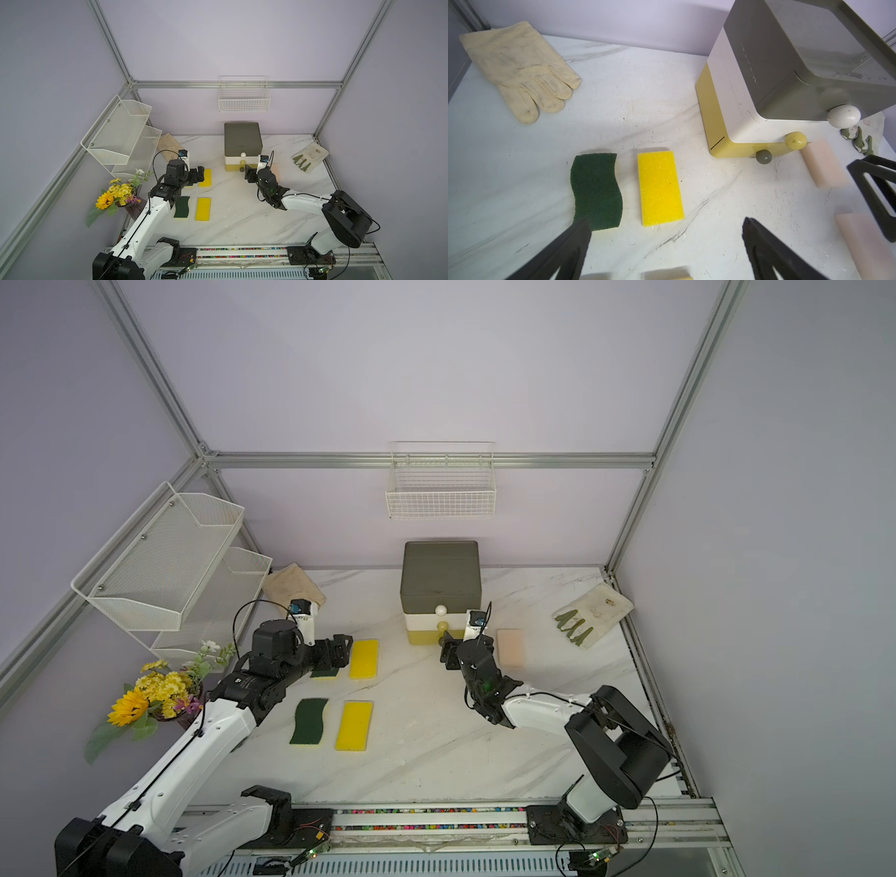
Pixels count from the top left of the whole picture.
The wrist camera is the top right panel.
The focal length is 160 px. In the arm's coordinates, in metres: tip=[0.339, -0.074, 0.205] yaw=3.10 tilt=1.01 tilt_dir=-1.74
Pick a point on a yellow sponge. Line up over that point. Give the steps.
Yellow sponge: pixel (660, 187)
Going straight down, the gripper lands at: (644, 231)
Offset right in the picture ≈ 0.019 m
Offset up in the picture ≈ 0.061 m
Picture right, in the arm's axes = (cos(yaw), sin(yaw)) = (cos(3.10), sin(3.10)) = (-0.999, 0.042)
Picture up, in the arm's axes = (-sin(yaw), cos(yaw)) = (-0.042, -0.999)
Move = offset right × picture right + offset up × picture up = 0.019 × (-0.999, 0.042) + 0.061 × (-0.042, -0.999) = (-0.022, -0.060) m
Goal = tip + move = (0.339, -0.074) + (-0.022, -0.060) = (0.317, -0.134) m
Length of the move = √((-0.022)² + (-0.060)²) = 0.064 m
Lined up to begin with (within 0.02 m)? 0.064 ≥ 0.02, so no
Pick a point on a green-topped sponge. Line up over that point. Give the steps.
Green-topped sponge: pixel (596, 191)
Going straight down, the gripper lands at: (644, 231)
Offset right in the picture ≈ -0.080 m
Offset up in the picture ≈ 0.051 m
Picture right, in the arm's axes = (cos(yaw), sin(yaw)) = (cos(3.10), sin(3.10)) = (-0.999, 0.042)
Picture up, in the arm's axes = (-sin(yaw), cos(yaw)) = (-0.042, -0.999)
Move = offset right × picture right + offset up × picture up = -0.080 × (-0.999, 0.042) + 0.051 × (-0.042, -0.999) = (0.078, -0.054) m
Goal = tip + move = (0.339, -0.074) + (0.078, -0.054) = (0.417, -0.128) m
Length of the move = √(0.078² + (-0.054)²) = 0.095 m
Lined up to begin with (within 0.02 m)? 0.095 ≥ 0.02, so no
